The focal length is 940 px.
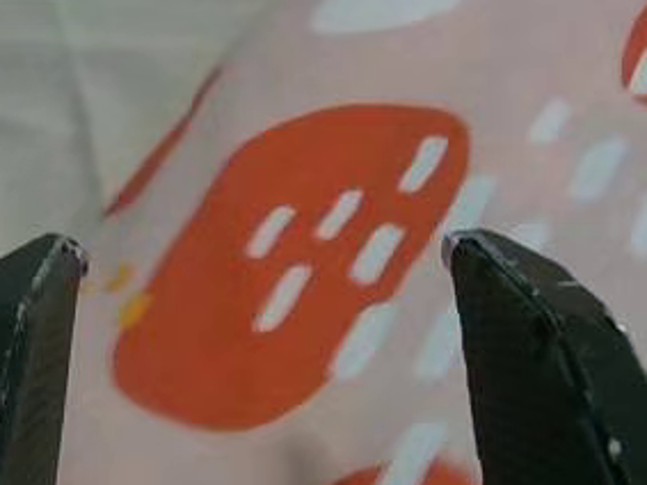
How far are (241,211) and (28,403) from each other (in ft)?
0.376

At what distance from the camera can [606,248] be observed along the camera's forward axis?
0.159 m

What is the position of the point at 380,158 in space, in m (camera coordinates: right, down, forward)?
(0.011, -0.017, 0.191)

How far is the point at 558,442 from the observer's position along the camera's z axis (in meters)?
0.083

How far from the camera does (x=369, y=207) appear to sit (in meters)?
0.183

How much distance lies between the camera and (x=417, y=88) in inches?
7.98

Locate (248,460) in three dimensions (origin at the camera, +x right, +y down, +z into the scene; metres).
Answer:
(-0.013, 0.035, 0.152)

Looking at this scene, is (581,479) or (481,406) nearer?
(581,479)

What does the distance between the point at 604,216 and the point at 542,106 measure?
0.032 m

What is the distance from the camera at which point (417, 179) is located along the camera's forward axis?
0.604ft

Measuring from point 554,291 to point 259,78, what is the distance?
5.71 inches

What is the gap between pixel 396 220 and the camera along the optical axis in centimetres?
17.9

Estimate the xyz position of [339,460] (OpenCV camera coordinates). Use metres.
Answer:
(0.002, 0.033, 0.146)

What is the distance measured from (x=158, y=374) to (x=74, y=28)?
475mm

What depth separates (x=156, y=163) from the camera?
230 mm

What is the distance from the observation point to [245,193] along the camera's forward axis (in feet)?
0.643

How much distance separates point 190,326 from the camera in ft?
0.578

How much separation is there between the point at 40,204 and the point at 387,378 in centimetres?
36.5
